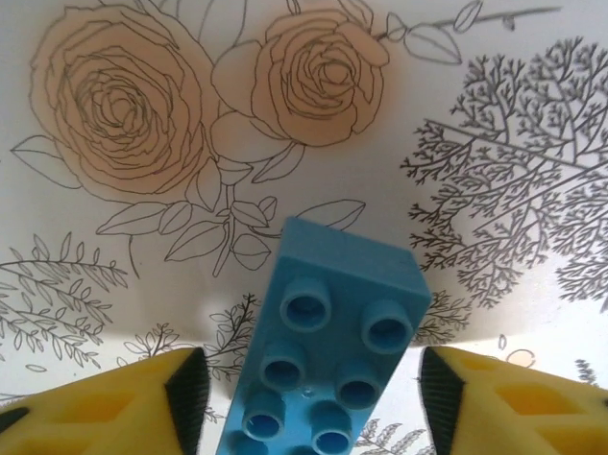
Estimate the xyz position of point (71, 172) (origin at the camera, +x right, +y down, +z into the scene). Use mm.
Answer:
(-53, -13, 85)

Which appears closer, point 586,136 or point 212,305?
point 586,136

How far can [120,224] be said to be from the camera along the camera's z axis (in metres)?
0.09

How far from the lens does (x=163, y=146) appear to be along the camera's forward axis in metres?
0.08

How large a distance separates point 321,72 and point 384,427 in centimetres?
10.2

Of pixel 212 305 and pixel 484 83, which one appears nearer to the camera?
pixel 484 83

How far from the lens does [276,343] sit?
0.08 metres

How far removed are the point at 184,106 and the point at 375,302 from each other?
56mm

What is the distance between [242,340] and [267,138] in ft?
0.18

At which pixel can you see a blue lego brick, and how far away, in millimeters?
(332, 333), 77 millimeters

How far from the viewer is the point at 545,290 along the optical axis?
0.301 feet

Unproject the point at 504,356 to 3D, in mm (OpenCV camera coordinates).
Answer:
(55, 35, 101)

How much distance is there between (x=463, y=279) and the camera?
9.2cm

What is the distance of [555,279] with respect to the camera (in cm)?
9.0

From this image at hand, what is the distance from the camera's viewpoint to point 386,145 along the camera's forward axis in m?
0.08

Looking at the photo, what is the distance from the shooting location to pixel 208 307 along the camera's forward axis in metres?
0.10

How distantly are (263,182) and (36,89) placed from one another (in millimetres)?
51

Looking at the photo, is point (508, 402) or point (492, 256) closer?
point (508, 402)
